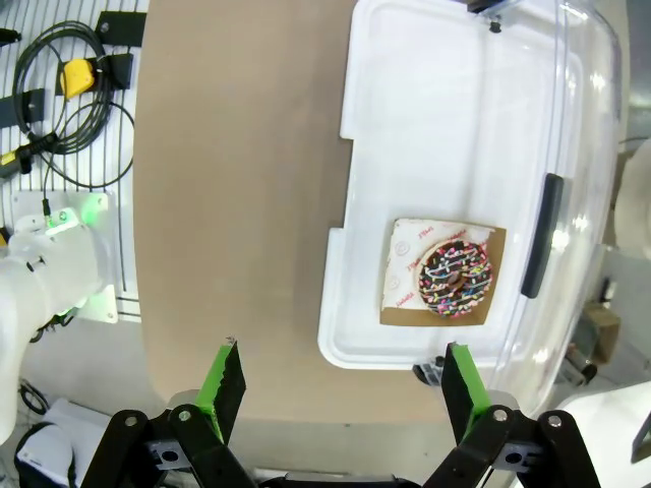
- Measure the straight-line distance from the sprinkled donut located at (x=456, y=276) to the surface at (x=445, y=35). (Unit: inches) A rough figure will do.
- The estimated distance from the surface at (x=445, y=35) to the sprinkled donut located at (x=456, y=276) is 11 in.
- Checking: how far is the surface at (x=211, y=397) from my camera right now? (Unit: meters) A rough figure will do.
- The surface at (x=211, y=397) has a depth from the camera of 0.10 m.
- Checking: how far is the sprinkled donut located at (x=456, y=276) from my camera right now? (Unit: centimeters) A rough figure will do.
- The sprinkled donut located at (x=456, y=276) is at a depth of 41 cm.
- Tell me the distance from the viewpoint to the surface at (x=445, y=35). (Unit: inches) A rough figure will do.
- The depth of the surface at (x=445, y=35) is 14 in.
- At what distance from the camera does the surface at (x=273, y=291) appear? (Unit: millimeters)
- From where the picture was taken, the surface at (x=273, y=291) is about 446 mm away.
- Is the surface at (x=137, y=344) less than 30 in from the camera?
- nope
